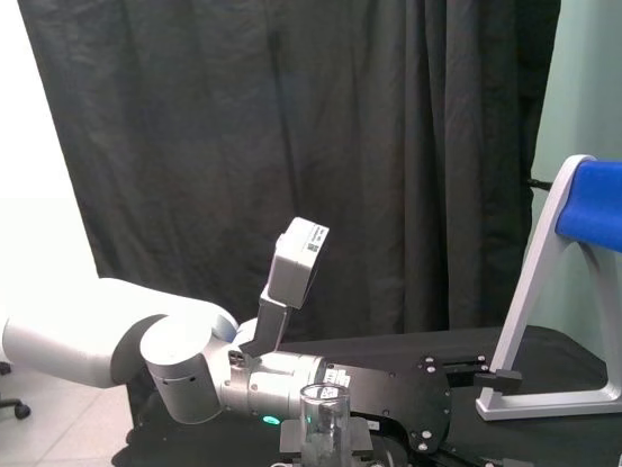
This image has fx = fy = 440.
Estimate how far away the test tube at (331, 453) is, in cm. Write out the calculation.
Real size ≈ 1.6 cm
Opposite edges: (301, 454), (350, 453)
Size in the image = √((350 - 301)² + (454 - 453)²) = 49 px
Depth = focal length × real size / size in the image = 440 × 1.6 / 49 = 14.4 cm
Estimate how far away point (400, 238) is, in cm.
107.5
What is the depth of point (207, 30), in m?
1.10
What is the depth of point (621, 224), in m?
0.34
